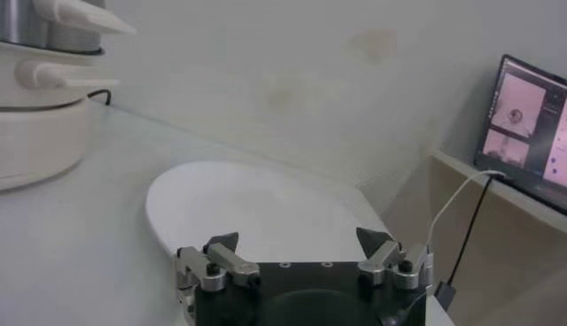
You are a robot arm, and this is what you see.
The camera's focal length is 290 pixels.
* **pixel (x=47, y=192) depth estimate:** 317 millimetres
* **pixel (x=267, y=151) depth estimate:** 698 millimetres
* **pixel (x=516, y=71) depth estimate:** 662 millimetres
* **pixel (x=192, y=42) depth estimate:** 615 millimetres
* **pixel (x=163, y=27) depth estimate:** 600 millimetres
